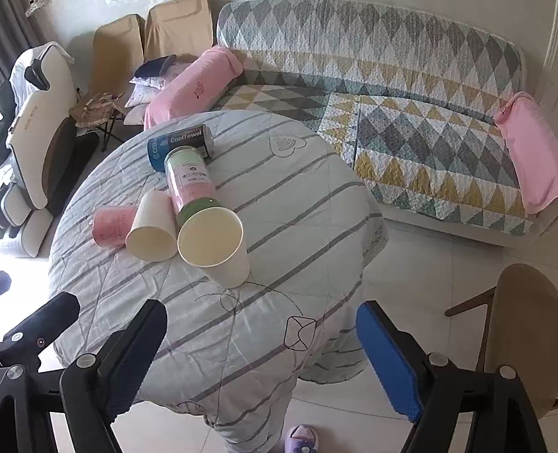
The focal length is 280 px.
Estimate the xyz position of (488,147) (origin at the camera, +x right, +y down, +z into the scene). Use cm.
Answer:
(92.1, -34.5, 91.8)

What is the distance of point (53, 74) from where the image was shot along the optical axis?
123.2 cm

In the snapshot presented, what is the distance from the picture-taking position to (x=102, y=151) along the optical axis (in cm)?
180.4

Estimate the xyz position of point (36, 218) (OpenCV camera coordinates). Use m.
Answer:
(-1.573, -0.063, 1.299)

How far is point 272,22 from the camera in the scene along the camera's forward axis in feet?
3.59

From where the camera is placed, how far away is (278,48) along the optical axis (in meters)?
1.17

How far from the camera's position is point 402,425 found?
2.416 feet

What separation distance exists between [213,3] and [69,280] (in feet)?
5.30

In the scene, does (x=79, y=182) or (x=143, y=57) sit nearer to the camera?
(x=143, y=57)

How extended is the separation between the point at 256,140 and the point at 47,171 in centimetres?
167.6

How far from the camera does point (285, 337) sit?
30.4 centimetres

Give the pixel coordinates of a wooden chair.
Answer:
[531,328]

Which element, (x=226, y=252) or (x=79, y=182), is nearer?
(x=226, y=252)

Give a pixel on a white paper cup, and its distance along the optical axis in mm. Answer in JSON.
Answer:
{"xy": [213, 245], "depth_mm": 291}

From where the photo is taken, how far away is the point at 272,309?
12.69 inches

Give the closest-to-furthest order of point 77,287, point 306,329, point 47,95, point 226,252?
point 226,252, point 306,329, point 77,287, point 47,95

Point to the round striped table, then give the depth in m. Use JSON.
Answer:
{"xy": [256, 328], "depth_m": 0.310}

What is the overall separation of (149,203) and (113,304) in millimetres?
158

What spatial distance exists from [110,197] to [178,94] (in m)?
0.71

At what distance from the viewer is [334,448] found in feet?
2.37
